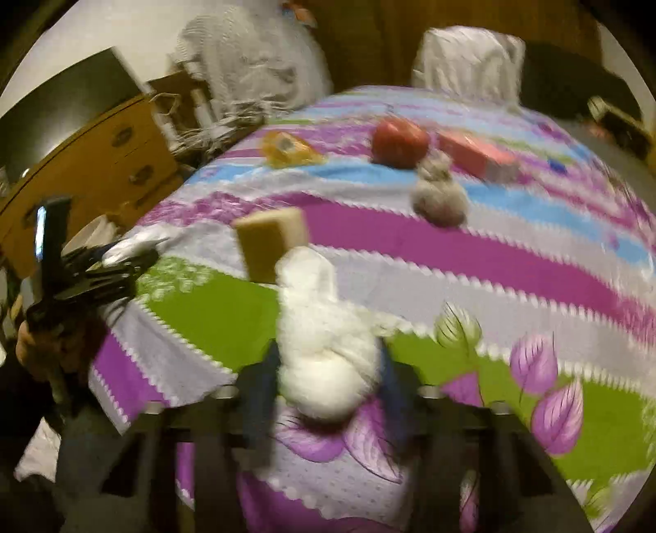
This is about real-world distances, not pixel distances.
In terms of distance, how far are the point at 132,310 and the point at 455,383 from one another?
0.24 meters

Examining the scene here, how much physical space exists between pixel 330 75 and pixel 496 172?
2443 mm

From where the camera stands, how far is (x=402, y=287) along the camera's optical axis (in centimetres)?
14.9

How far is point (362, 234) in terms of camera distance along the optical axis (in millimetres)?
191

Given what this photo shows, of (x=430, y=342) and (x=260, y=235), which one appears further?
(x=260, y=235)

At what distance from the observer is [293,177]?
27.4 cm

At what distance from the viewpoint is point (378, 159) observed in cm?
28.1

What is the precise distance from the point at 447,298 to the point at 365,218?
99 mm

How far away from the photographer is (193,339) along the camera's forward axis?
0.14m

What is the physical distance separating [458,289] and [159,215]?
373 mm

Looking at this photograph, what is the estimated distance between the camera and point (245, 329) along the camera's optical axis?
0.14m

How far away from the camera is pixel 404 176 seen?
261 mm

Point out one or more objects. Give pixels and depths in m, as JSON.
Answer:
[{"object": "pink box", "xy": [478, 158], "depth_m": 0.243}, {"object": "white knotted wad", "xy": [324, 340], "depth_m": 0.101}]

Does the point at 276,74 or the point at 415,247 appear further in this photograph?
the point at 276,74

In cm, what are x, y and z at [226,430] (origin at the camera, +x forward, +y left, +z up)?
(6.2, 3.1, -4.6)

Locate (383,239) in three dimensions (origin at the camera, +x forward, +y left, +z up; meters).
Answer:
(0.183, -0.042, 0.030)

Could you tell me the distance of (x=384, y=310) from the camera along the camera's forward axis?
0.453 feet

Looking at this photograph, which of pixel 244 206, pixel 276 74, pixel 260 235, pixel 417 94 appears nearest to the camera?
pixel 260 235
